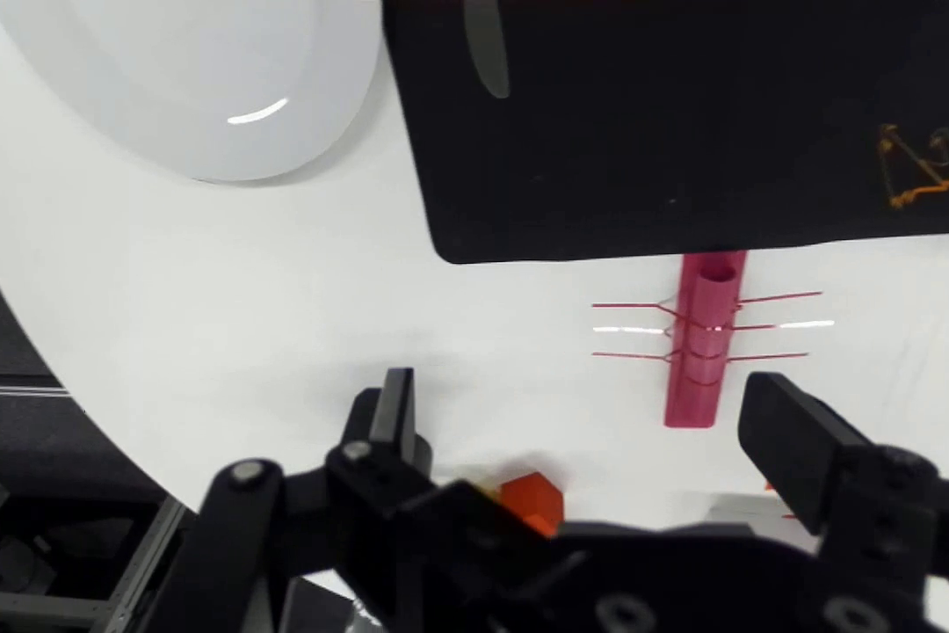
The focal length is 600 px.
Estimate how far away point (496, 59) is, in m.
0.369
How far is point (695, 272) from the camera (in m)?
0.444
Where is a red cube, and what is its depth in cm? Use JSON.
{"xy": [532, 500], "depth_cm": 61.2}
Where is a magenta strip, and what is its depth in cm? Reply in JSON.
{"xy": [695, 404], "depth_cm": 50.2}
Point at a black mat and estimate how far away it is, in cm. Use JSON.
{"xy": [651, 176], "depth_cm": 40.2}
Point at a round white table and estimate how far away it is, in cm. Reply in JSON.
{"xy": [257, 290], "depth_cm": 51.9}
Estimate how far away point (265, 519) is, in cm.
9.6
